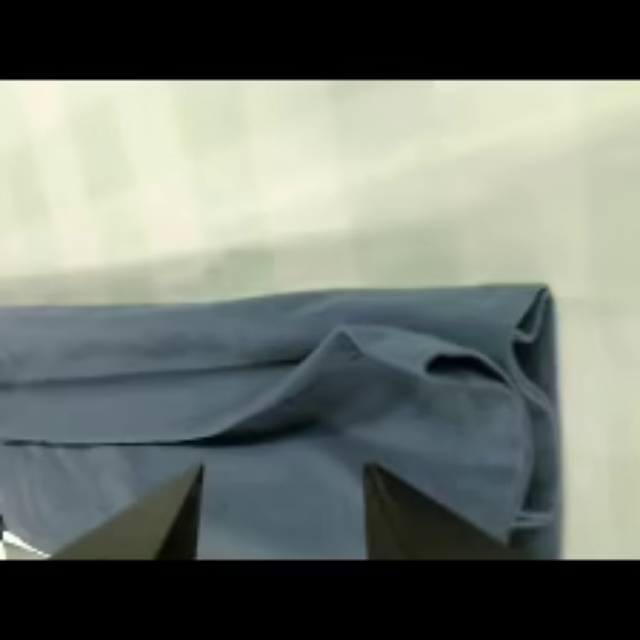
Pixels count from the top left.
From the viewpoint of this photo, pixel (572, 395) is 19.0 centimeters away.
In camera coordinates, pixel (572, 464) has a depth of 19.5 centimeters.
Of the two, pixel (261, 418) and pixel (478, 495), the farther is pixel (261, 418).
Of the pair pixel (558, 167) and pixel (290, 192), the one farther out is pixel (290, 192).
Along the camera's viewing axis, pixel (238, 338) is 26.1 centimeters out.
